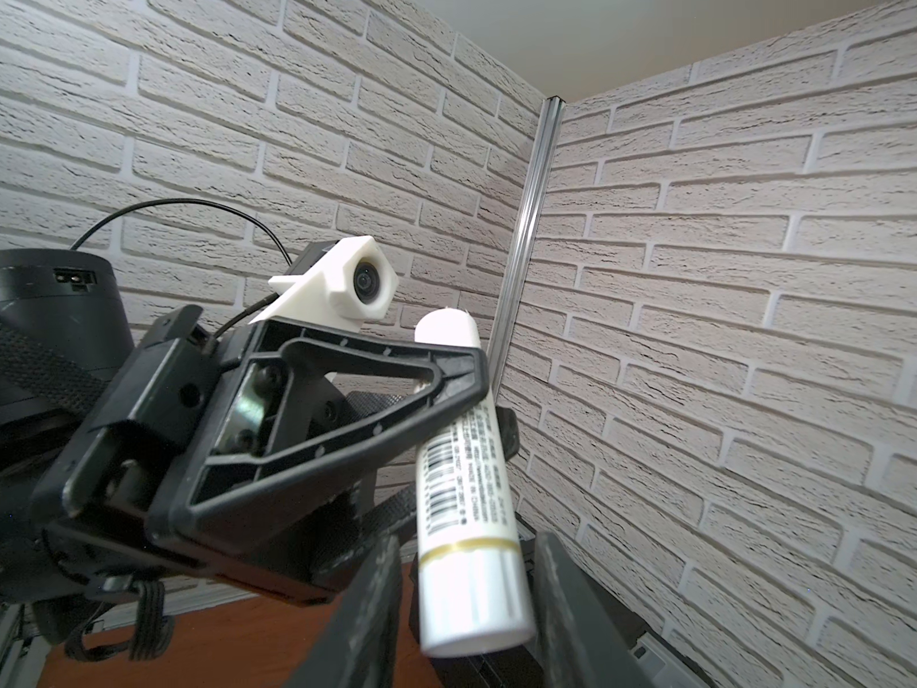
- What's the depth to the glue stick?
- Around 8.2 centimeters
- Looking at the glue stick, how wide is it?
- Around 2.5 centimeters
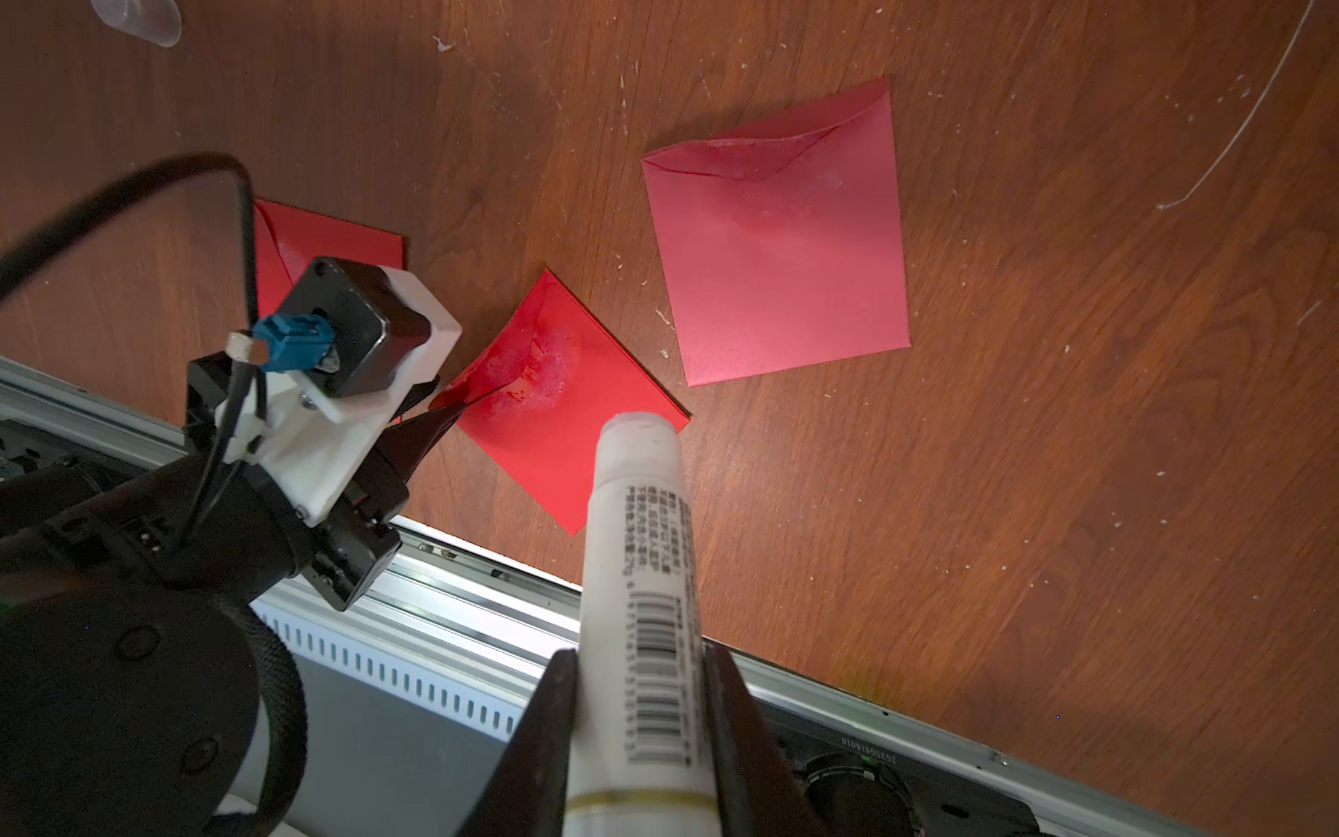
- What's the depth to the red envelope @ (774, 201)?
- Around 21.4 centimeters
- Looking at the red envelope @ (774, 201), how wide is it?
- Around 10.7 centimeters
